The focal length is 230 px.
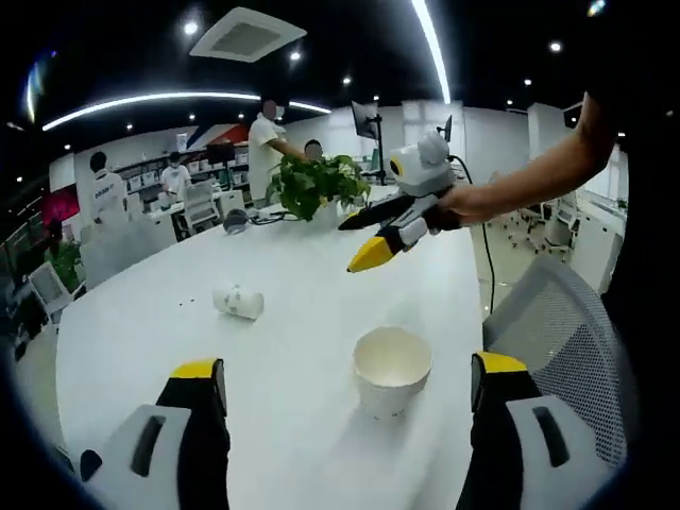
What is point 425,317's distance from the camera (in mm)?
382

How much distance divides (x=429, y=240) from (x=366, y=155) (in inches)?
207.42

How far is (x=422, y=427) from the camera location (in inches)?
7.64

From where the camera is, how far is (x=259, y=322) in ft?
1.28

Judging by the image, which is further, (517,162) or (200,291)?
(517,162)

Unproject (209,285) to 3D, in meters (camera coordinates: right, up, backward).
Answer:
(-0.363, -0.083, -0.521)

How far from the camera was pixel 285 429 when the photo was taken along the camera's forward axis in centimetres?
20.1

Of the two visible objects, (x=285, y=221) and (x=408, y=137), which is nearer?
(x=285, y=221)

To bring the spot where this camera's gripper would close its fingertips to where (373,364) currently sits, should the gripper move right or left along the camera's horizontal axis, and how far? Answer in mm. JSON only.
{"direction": "right", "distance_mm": 28}

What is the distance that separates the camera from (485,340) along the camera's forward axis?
326 mm

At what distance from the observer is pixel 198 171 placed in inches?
175.56

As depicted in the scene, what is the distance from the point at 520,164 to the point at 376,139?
4257 millimetres

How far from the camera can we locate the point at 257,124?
4.651 ft

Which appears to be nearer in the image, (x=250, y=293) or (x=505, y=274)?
(x=250, y=293)

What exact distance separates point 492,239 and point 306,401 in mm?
3363

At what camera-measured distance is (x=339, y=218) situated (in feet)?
3.22

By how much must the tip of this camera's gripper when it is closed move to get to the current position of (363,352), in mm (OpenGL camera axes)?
(20, -40, -70)

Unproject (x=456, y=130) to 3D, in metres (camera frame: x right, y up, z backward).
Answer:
(2.761, 3.080, -4.453)

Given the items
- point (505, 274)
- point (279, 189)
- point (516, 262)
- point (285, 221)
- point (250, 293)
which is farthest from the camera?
point (516, 262)

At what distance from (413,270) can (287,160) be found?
2.114ft

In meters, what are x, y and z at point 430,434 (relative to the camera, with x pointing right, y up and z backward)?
(0.099, -0.208, -0.183)

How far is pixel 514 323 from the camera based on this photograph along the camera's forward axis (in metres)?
0.28

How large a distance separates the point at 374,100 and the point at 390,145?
136.3 cm

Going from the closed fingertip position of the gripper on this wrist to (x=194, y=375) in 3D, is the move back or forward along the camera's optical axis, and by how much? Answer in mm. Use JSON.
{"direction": "back", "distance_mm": 53}

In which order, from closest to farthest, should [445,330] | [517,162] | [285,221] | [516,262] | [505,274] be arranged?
[445,330] → [285,221] → [505,274] → [516,262] → [517,162]

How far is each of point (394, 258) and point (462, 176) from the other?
10.261 feet

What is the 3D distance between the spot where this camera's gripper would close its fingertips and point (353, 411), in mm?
176
